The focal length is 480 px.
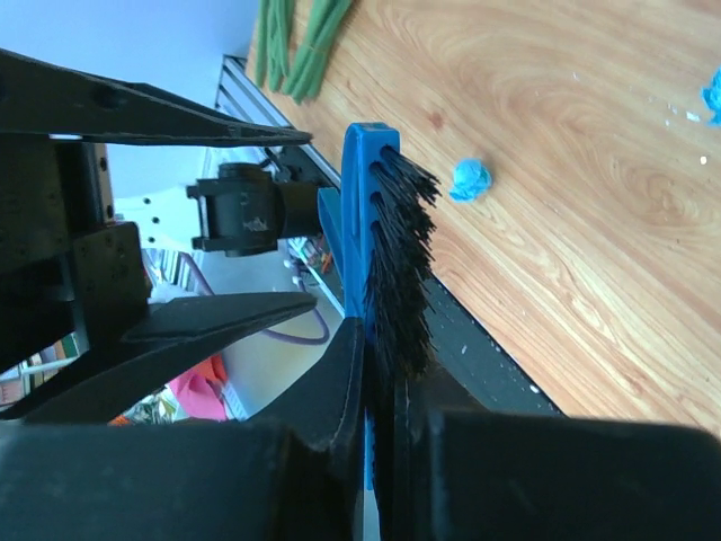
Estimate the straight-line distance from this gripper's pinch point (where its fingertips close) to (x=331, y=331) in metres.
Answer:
0.432

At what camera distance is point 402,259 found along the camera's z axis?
0.095 metres

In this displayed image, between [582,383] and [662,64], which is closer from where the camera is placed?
[662,64]

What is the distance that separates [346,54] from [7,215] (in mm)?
420

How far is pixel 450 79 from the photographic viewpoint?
399 millimetres

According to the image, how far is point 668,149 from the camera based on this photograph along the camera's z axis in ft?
0.918

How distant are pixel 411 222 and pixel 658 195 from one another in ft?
0.859

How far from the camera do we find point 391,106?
45.8 cm

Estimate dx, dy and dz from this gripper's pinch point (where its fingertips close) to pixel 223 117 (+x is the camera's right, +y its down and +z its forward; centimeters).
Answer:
(-5.6, -7.9, 4.9)

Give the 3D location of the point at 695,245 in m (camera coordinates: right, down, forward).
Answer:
(0.199, -0.015, 0.275)

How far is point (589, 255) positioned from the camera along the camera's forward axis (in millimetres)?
327

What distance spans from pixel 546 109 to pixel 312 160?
29.2 centimetres

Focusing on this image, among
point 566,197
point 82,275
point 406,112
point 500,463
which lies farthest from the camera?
point 406,112

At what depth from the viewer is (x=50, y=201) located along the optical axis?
160 mm

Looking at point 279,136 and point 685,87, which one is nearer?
point 279,136

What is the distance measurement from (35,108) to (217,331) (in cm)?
9.4

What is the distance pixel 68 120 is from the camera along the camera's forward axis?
139 mm

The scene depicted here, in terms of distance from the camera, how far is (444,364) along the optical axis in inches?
17.50

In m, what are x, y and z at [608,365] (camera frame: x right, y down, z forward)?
(0.172, 0.066, 0.327)

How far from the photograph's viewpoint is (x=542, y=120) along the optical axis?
13.41 inches

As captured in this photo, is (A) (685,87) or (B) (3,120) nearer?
(B) (3,120)

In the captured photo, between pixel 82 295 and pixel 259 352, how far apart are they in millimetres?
587

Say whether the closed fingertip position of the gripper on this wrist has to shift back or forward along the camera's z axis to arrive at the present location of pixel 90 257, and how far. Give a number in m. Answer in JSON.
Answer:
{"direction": "forward", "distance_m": 0.032}

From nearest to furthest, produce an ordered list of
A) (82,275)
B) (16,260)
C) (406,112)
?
(16,260), (82,275), (406,112)

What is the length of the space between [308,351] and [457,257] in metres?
0.287

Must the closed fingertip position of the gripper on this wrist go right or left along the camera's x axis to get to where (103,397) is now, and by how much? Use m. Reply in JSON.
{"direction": "left", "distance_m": 0.085}

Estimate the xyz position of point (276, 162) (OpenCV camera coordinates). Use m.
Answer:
(-0.102, -0.132, 0.599)
